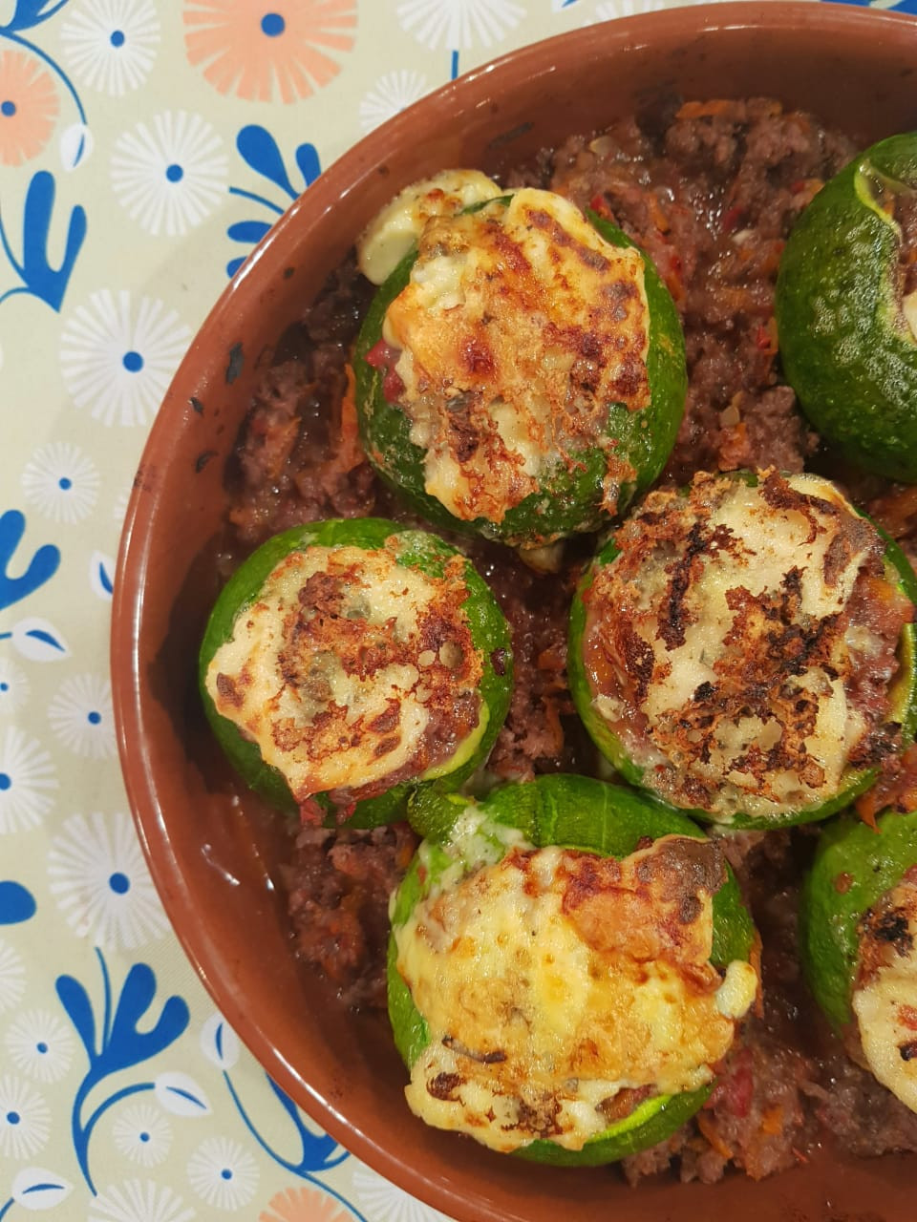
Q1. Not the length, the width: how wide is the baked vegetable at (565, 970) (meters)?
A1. 0.078 m.

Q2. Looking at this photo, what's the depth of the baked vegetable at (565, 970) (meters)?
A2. 0.252 m.

